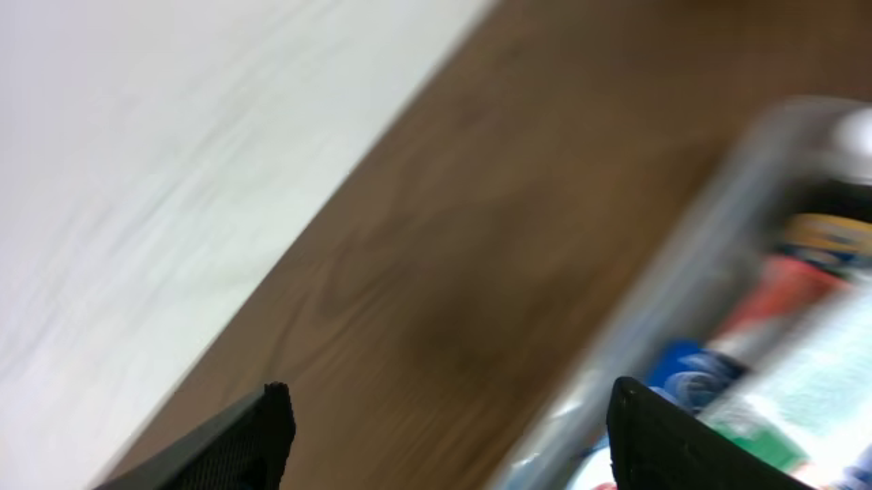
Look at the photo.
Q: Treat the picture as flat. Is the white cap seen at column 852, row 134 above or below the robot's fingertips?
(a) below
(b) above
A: b
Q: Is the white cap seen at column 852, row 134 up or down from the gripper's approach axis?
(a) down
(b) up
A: b
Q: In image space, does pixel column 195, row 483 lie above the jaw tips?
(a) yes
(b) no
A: b
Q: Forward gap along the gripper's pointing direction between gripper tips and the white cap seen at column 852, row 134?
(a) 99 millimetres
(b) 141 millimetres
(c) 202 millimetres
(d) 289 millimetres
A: b
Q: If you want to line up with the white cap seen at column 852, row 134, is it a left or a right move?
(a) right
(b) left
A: a
